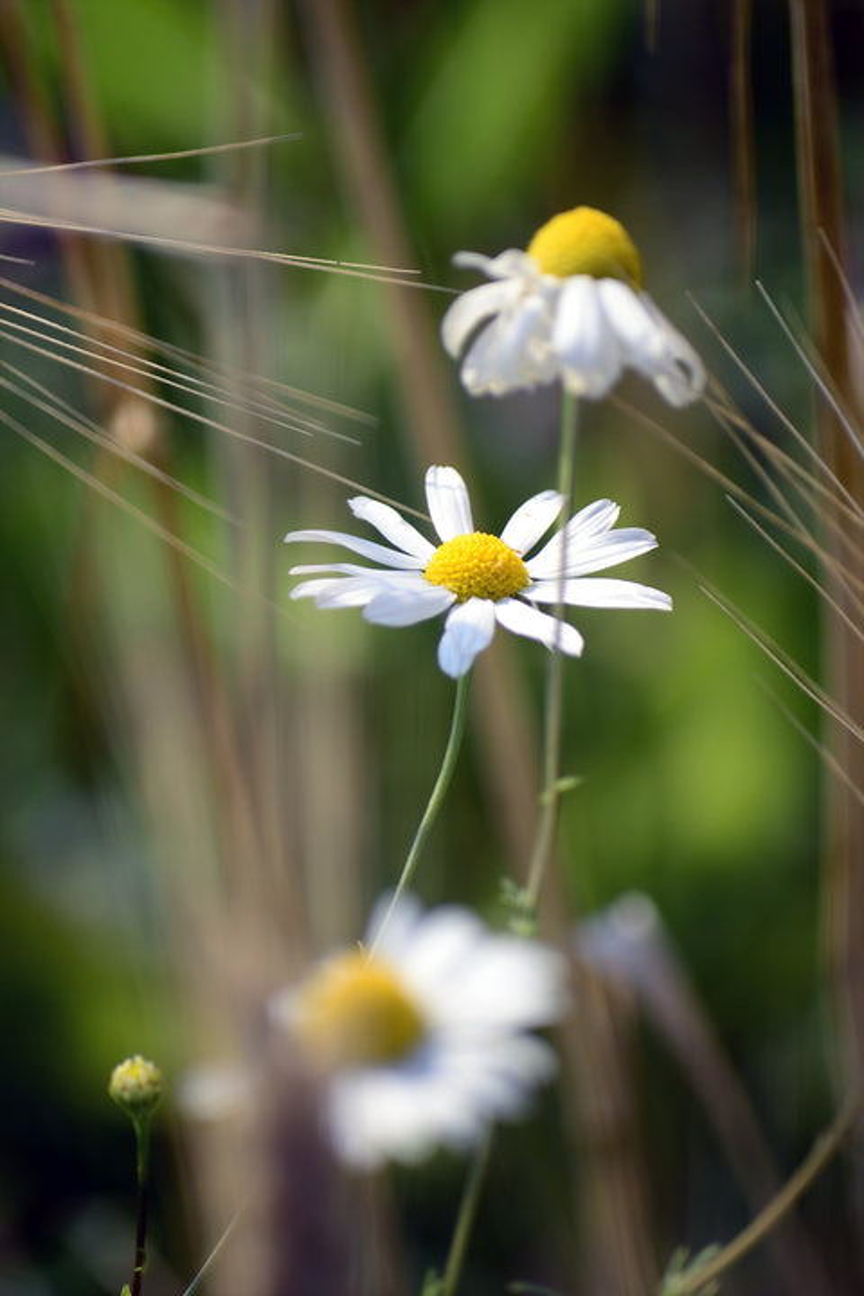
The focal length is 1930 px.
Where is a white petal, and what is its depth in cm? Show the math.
Location: (603, 594)
Endpoints: (531, 589), (670, 598)
Apparent size = sqrt((670 - 531)**2 + (598 - 589)**2) = 139 px
Actual size ~ 1.1 cm
Depth = focal length * actual size / apparent size = 1930 * 1.1 / 139 = 15.3 cm
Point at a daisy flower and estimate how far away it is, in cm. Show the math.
Location: (479, 569)
Endpoints: (292, 569), (666, 594)
Apparent size = sqrt((666 - 292)**2 + (594 - 569)**2) = 375 px
Actual size ~ 3.1 cm
Depth = focal length * actual size / apparent size = 1930 * 3.1 / 375 = 16.0 cm
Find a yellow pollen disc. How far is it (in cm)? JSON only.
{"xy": [357, 1012], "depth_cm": 14.2}
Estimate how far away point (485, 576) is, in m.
0.161
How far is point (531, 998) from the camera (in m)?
0.141
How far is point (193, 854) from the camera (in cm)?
14.9
